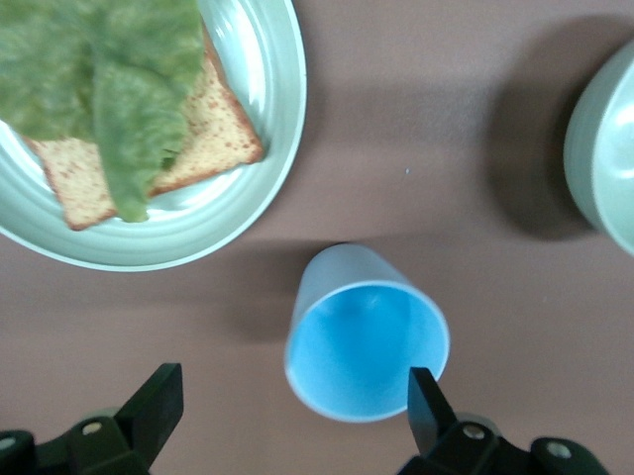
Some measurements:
Prompt: Say the depth of point (312, 120).
A: 47.2 cm
B: 22.3 cm
Response: B

Prompt: Which is further into the scene, point (212, 424) or point (583, 121)?
A: point (583, 121)
B: point (212, 424)
Response: B

Prompt: Which is farther out, point (300, 391) or point (590, 258)?
A: point (300, 391)
B: point (590, 258)
Response: B

Prompt: Let me know the depth of point (538, 230).
A: 25.6 cm
B: 43.6 cm
Response: A

Prompt: In three-dimensional space, how far apart are point (300, 391) and point (537, 317)?
A: 36.6 cm
B: 10.2 cm
C: 19.3 cm
Response: C

